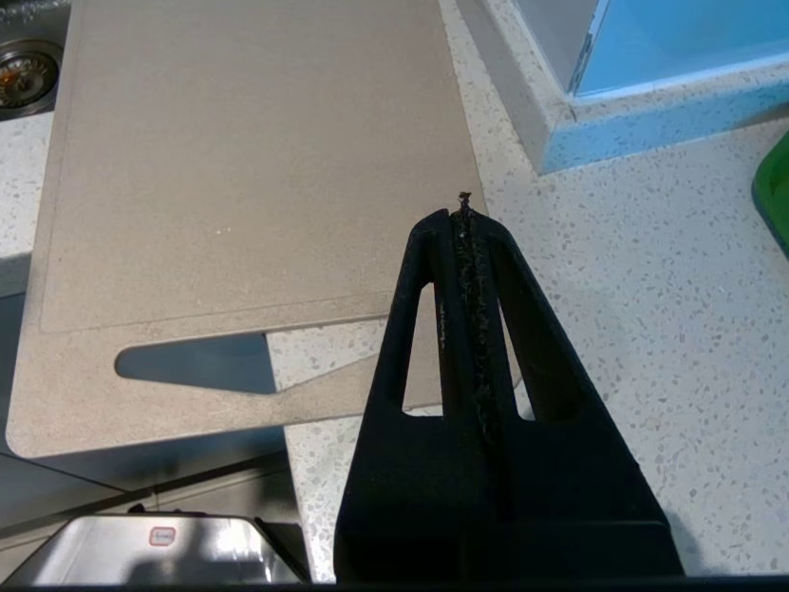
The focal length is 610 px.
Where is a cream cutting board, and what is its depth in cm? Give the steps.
Pixel: (260, 148)
Opposite edges: (42, 198), (475, 162)
Span in the image = sqrt((475 - 42)^2 + (198 - 162)^2) = 434 px
Actual span ≈ 25.0 cm
Distance from the camera = focal length * actual span / span in the image = 610 * 25.0 / 434 = 35.1 cm
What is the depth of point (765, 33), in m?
0.31
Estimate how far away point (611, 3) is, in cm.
26.2
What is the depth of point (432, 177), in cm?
34.3
